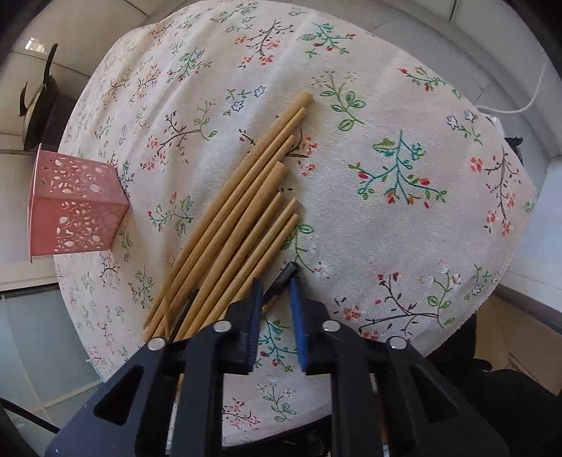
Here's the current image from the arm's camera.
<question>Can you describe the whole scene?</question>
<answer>Several light brown wooden sticks lie side by side on a white cloth patterned with vines, leaves and small red flowers, along with a dark stick. A pink container with cut-out patterns sits at the left edge of the table, and the black fingers of a gripper reach in from the bottom. Pale floor tiles are visible around the table.</answer>
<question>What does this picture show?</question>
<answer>It shows a black gripper above a cloth-covered table with a row of thin wooden sticks and a pink container on it.</answer>
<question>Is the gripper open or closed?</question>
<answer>Open</answer>
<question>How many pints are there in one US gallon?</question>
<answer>8 pints</answer>
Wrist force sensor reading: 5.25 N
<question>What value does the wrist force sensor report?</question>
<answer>5.25 N</answer>
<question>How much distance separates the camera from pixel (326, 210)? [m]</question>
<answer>0.117 m</answer>
